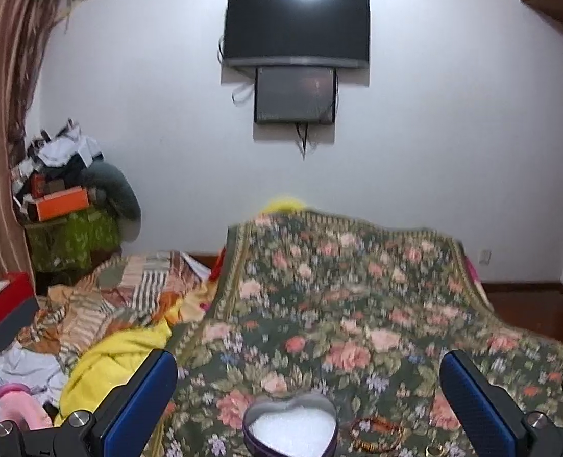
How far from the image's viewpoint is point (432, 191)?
5.220ft

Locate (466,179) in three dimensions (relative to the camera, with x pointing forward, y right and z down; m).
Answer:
(1.552, 1.041, -0.308)

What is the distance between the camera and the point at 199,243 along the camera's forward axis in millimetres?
1757

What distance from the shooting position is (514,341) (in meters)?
0.367

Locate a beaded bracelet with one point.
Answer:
[376, 433]

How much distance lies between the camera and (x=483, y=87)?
139.3cm

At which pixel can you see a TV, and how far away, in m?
(296, 28), 1.346 m

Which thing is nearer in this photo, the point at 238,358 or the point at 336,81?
the point at 238,358

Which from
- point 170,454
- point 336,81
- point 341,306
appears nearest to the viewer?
point 170,454

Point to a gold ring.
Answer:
(434, 452)

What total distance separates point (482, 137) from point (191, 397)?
1849 millimetres

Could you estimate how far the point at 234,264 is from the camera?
768mm

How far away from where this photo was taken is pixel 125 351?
465 mm

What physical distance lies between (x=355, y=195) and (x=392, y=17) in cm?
103.9

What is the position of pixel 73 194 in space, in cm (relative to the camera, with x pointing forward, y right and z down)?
(126.4, -100.2, -19.0)

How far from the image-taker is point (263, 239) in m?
0.836

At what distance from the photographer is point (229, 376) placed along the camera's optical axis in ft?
1.224

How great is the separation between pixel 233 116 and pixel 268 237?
95.9 cm

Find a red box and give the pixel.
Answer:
(2, 307)

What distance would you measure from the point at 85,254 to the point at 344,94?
1523mm

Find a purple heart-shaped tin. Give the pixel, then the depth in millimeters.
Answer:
(291,437), 259 millimeters

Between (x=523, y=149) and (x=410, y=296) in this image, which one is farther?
(x=523, y=149)

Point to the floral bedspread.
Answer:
(338, 292)
